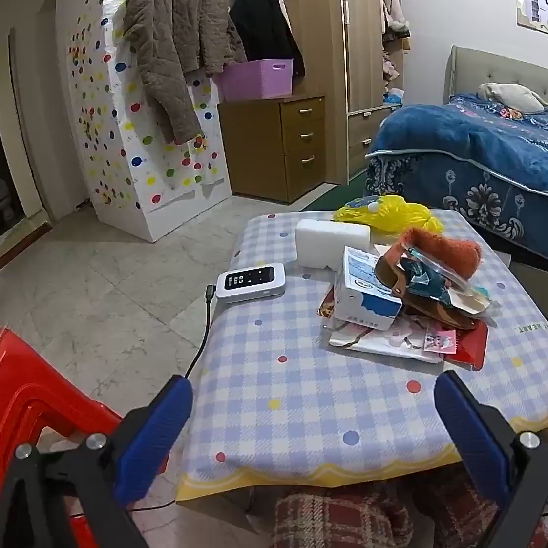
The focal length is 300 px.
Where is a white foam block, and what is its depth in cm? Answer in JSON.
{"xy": [320, 240], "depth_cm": 40.5}
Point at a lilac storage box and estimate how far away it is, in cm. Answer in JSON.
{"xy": [265, 76], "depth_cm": 120.7}
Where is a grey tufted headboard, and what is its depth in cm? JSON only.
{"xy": [469, 68], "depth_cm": 165.2}
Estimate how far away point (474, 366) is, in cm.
29.3
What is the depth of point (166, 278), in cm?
117.5
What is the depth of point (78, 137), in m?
1.244
